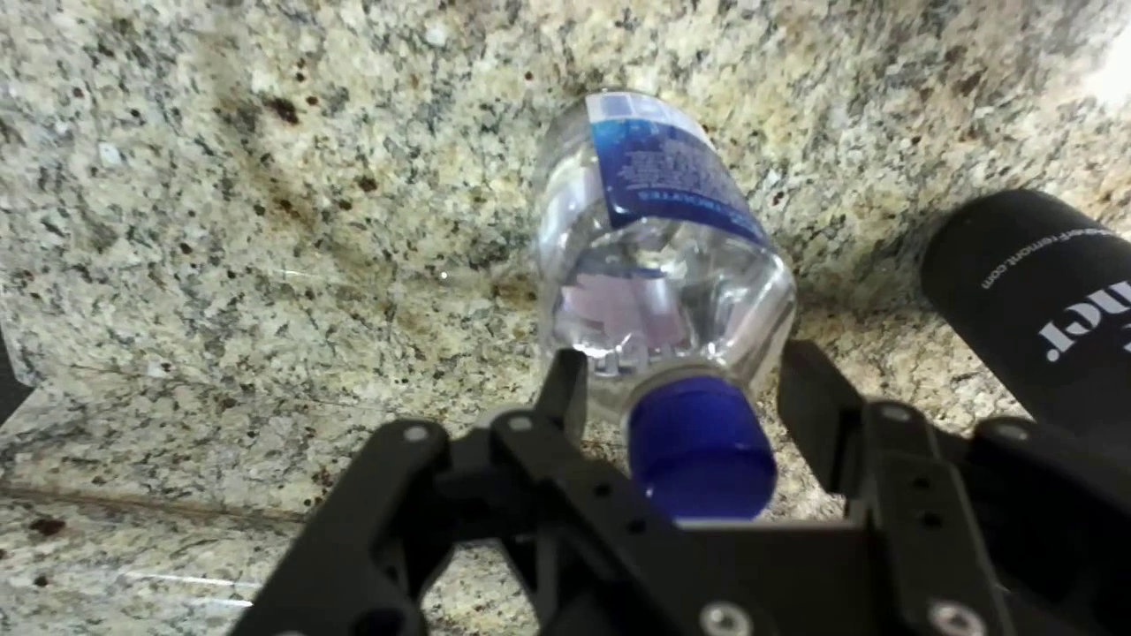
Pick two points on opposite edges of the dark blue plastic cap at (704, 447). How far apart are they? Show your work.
Real size ≈ 2.9 cm
Opposite edges: (628, 447), (770, 447)
Apparent size = 770 - 628 = 142 px
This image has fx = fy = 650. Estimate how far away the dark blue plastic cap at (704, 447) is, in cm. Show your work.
Distance = focal length × real size / apparent size = 650 × 2.9 / 142 = 13.3 cm
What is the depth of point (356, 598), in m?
0.080
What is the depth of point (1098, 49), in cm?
26.2
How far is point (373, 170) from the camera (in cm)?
27.5
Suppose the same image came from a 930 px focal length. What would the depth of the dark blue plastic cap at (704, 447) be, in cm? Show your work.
Distance = focal length × real size / apparent size = 930 × 2.9 / 142 = 19.0 cm
